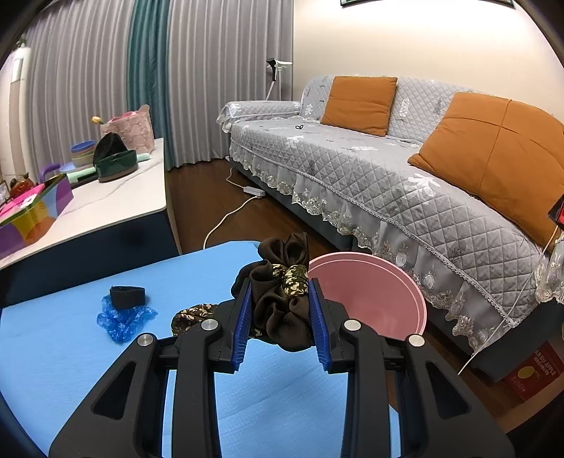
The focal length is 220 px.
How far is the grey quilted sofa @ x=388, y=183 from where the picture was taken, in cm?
52.0 centimeters.
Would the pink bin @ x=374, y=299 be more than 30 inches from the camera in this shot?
Nope.
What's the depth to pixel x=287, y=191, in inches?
39.3 inches.
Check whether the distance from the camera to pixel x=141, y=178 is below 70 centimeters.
Yep.
